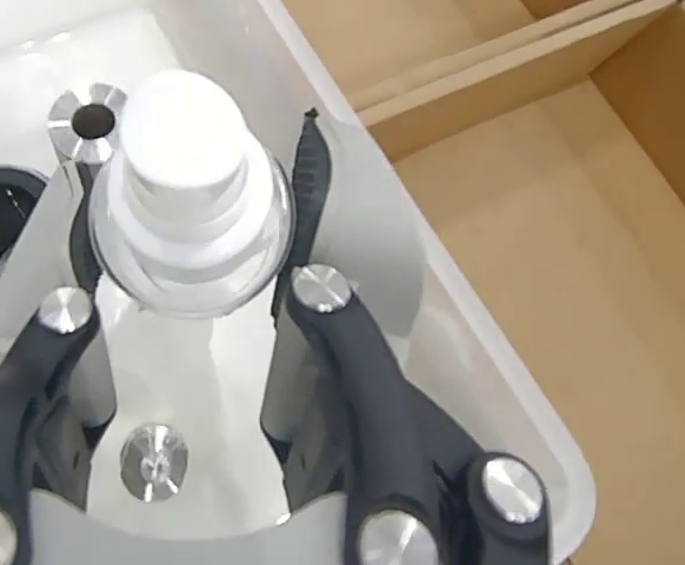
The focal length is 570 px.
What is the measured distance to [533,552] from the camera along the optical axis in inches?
3.00

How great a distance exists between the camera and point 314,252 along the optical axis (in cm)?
10.5

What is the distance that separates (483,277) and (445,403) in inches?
3.91

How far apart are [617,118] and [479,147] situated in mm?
96

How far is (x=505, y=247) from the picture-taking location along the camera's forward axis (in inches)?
12.28

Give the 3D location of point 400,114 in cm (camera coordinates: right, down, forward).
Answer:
(2.4, -6.9, 23.8)

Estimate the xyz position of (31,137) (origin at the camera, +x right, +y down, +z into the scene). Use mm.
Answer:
(-154, -69, 249)

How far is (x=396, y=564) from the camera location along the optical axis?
0.212ft

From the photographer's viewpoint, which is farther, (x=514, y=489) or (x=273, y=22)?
(x=273, y=22)

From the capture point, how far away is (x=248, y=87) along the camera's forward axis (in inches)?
9.31

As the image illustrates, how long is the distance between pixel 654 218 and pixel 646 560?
169mm

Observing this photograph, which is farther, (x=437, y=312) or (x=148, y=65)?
(x=148, y=65)

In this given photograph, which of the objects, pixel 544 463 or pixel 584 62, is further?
pixel 584 62

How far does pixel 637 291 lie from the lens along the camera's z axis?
33.0 centimetres

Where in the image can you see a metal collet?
(86, 118)

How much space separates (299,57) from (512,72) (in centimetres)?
11.9

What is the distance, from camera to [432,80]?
9.67 inches

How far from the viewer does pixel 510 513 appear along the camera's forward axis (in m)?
0.08

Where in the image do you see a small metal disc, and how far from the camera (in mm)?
[154,458], 243 mm
